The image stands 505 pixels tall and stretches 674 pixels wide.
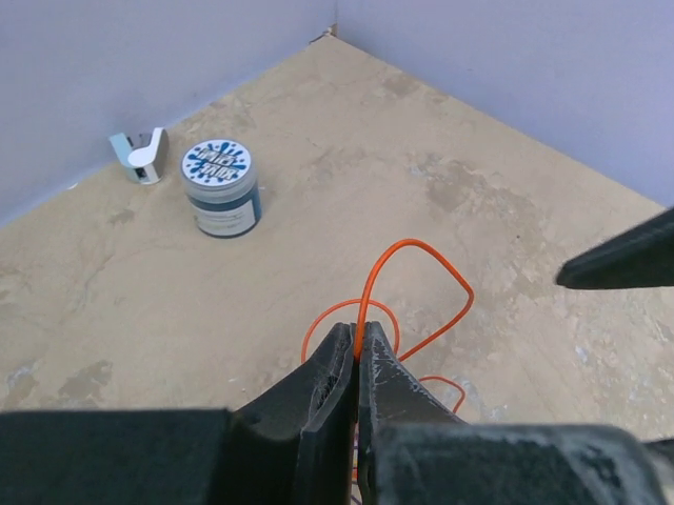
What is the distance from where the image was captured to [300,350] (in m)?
0.384

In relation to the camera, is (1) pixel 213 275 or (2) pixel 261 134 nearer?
(1) pixel 213 275

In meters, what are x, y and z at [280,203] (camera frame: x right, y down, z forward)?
(-0.057, -0.050, 0.477)

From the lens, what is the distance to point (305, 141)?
53.3 centimetres

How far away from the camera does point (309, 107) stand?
0.570 m

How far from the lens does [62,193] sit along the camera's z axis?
475mm

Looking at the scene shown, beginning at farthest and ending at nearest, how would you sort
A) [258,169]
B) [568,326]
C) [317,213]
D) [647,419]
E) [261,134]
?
[261,134] → [258,169] → [317,213] → [568,326] → [647,419]

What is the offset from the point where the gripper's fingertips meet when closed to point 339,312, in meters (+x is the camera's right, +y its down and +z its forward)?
(-0.005, 0.027, 0.257)

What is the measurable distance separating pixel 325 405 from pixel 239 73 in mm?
582

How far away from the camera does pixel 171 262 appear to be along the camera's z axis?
43.1cm

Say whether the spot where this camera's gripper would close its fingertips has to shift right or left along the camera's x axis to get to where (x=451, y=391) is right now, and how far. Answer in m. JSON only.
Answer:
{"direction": "right", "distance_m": 0.087}

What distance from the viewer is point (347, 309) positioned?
407mm

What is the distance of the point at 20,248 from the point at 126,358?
0.156 m

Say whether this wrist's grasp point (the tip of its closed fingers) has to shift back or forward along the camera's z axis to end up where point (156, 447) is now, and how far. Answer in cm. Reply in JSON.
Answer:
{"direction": "back", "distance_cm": 11.5}

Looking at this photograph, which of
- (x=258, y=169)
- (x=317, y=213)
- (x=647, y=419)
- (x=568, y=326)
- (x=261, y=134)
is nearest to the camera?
(x=647, y=419)

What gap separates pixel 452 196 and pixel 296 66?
289mm

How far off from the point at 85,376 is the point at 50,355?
0.118 ft

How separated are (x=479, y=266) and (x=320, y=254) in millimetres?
158

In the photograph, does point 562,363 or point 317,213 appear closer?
point 562,363

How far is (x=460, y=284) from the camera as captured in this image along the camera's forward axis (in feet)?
1.371

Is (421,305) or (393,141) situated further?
(393,141)

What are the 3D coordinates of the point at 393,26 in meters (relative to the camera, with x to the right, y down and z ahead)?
(0.080, -0.318, 0.633)

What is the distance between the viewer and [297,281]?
16.66 inches

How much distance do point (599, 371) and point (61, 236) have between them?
506 mm

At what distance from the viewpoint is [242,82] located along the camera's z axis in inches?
23.33

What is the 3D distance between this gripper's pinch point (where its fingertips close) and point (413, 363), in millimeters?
248

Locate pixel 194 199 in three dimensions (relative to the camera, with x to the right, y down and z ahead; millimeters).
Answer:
(-123, -46, 411)
